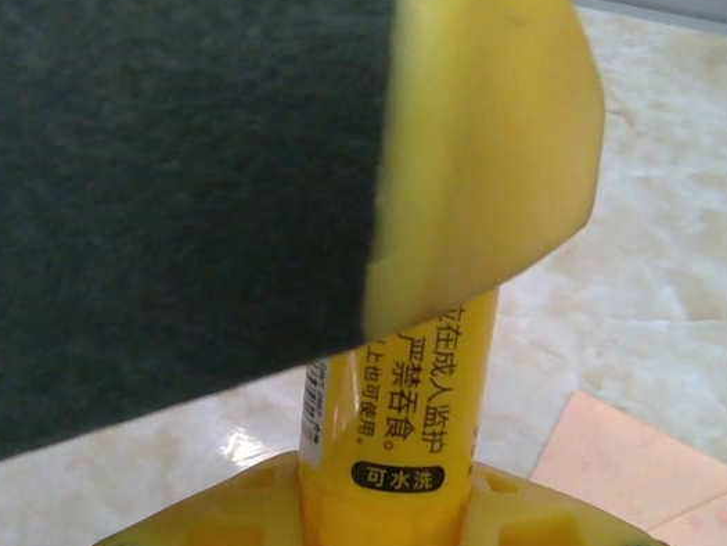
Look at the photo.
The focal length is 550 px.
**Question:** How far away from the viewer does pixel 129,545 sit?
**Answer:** Estimated at 6.3 cm.

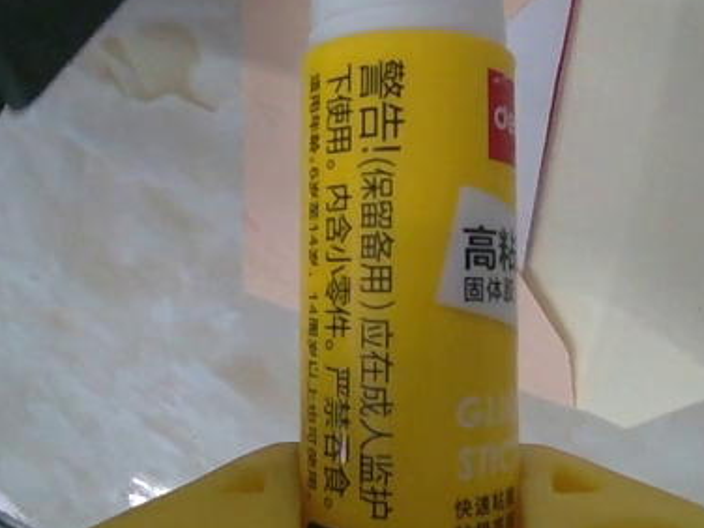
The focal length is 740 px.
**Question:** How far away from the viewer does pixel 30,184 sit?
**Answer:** Estimated at 28.3 cm.

